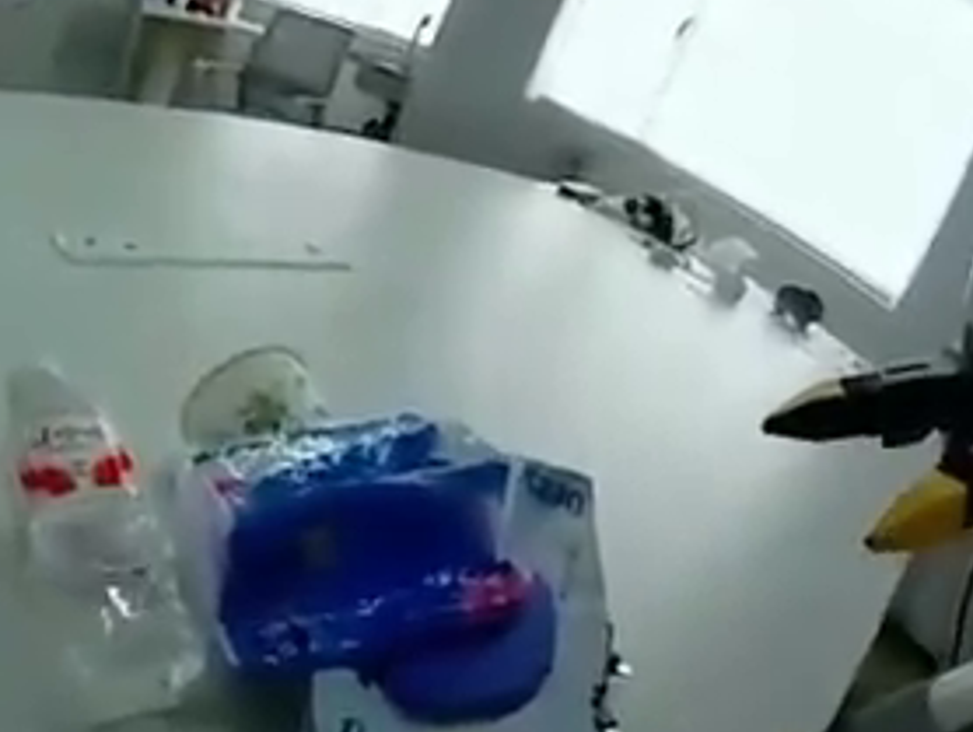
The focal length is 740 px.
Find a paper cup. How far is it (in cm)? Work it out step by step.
Position in the image: (257, 394)
Edge pixels: (184, 413), (309, 379)
Span in the image = √((309 − 184)² + (413 − 379)²) = 130 px
Actual span ≈ 6.5 cm
Distance = focal length × actual span ÷ span in the image = 740 × 6.5 ÷ 130 = 37.0 cm
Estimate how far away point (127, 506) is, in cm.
26.0
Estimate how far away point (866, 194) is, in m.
2.02
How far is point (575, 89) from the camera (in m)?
2.75
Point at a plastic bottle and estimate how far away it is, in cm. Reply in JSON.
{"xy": [103, 551], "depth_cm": 25.1}
